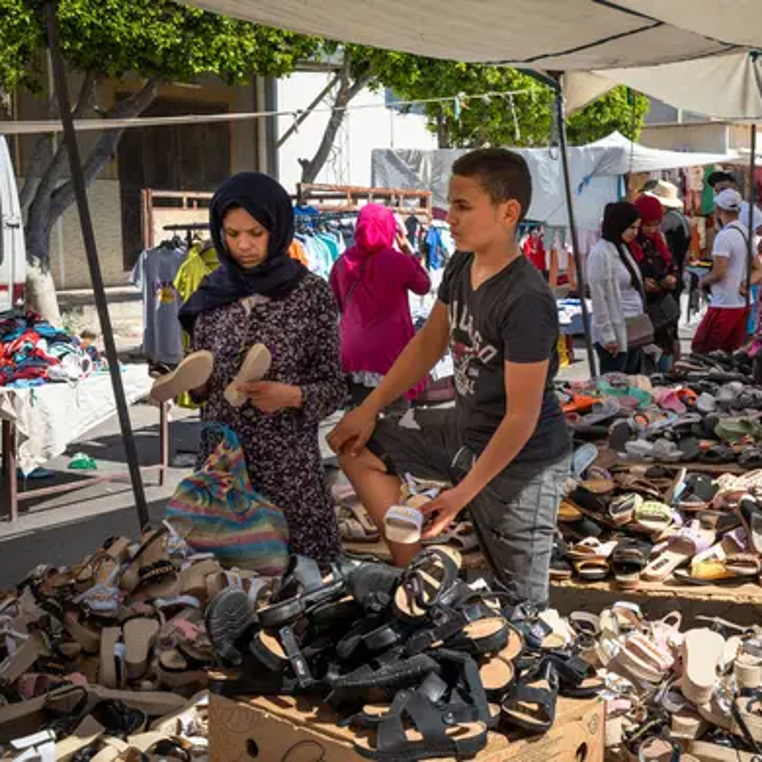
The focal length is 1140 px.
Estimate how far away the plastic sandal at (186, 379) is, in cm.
341.6
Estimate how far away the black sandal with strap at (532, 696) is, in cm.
235.9
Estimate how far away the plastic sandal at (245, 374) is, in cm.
337.5
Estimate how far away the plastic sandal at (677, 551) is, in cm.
420.7
